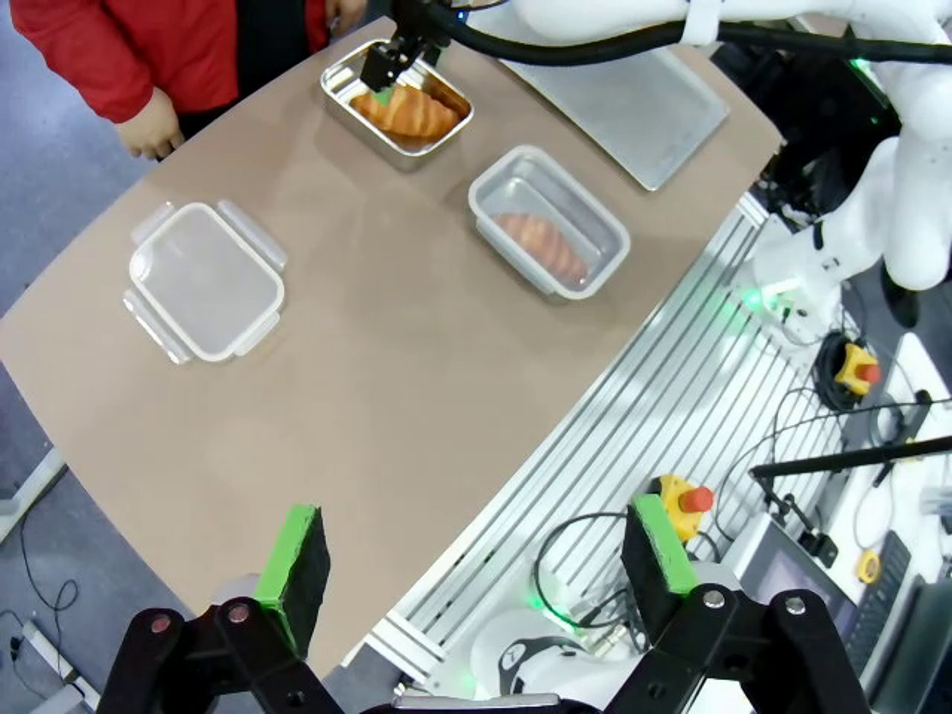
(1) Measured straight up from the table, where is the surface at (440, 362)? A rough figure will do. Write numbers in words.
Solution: zero centimetres
